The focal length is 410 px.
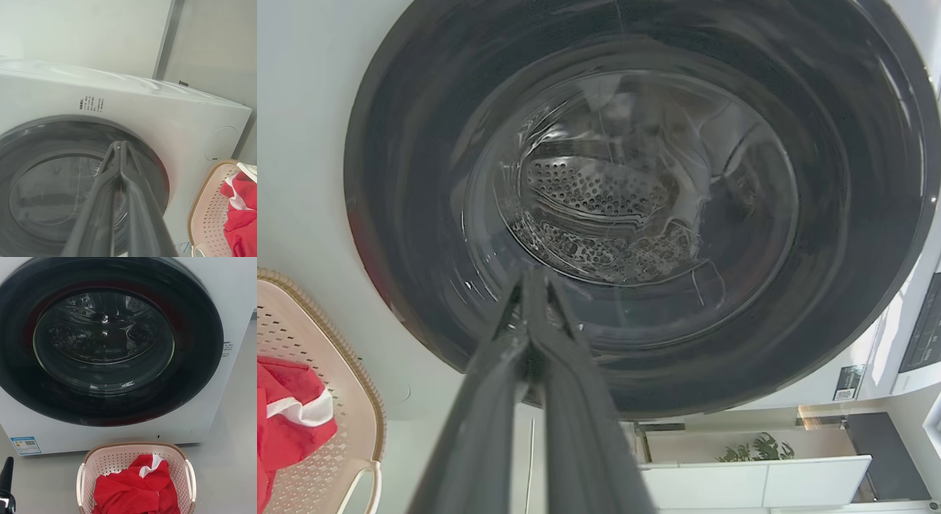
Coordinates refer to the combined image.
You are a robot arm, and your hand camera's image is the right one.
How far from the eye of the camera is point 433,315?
0.450 meters

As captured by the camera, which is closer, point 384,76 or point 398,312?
point 384,76

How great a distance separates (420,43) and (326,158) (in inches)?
6.87

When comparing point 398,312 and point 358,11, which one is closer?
point 358,11

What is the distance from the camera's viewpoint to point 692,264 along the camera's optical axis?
1.567ft

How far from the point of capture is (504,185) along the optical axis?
43.6cm

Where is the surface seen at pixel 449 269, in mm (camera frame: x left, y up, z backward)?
(166, -14, -437)

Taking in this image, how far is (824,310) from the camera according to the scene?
43.2 cm

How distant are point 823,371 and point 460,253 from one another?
1.452ft

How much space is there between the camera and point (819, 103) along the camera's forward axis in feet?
1.097

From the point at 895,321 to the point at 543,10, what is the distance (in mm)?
477

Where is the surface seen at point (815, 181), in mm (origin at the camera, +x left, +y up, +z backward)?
(-178, 63, -374)

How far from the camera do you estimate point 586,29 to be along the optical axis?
318 millimetres

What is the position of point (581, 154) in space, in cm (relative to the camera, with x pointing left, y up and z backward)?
(1.9, 10.6, -43.1)

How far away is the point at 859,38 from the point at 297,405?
0.618 metres

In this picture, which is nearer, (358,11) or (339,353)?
(358,11)

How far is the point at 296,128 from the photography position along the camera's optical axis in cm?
37.1

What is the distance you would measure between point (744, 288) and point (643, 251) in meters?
0.111

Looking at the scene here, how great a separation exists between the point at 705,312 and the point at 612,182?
0.179 m

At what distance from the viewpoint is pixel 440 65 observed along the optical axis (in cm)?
32.5

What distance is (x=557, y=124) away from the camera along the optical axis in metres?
0.405
